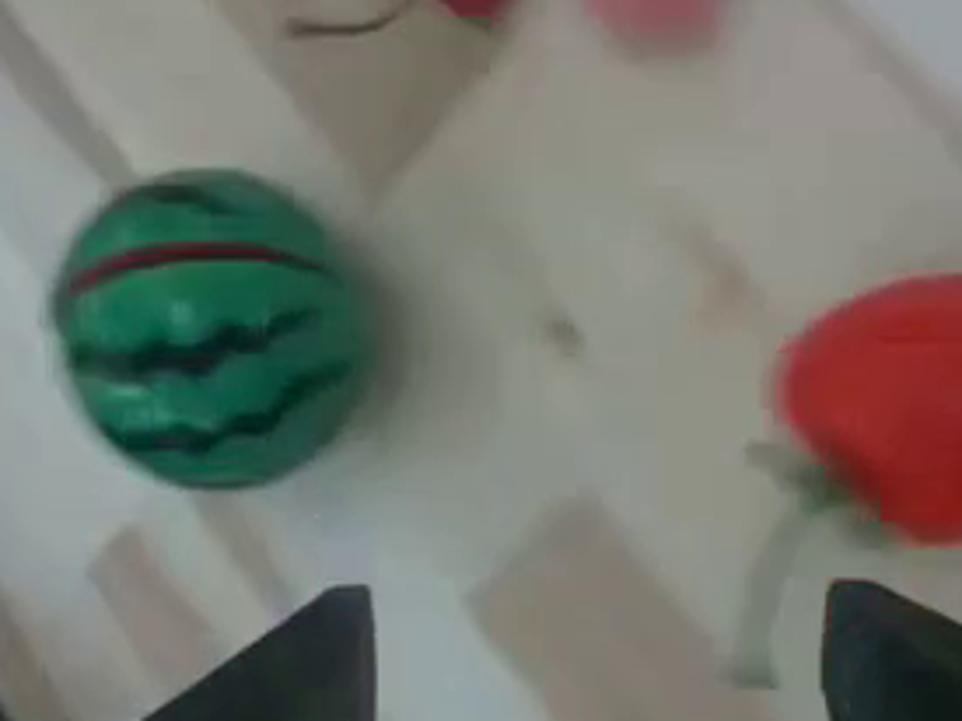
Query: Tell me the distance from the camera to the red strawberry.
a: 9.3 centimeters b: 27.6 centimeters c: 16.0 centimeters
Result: c: 16.0 centimeters
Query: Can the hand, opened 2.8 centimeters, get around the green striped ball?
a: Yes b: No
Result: b: No
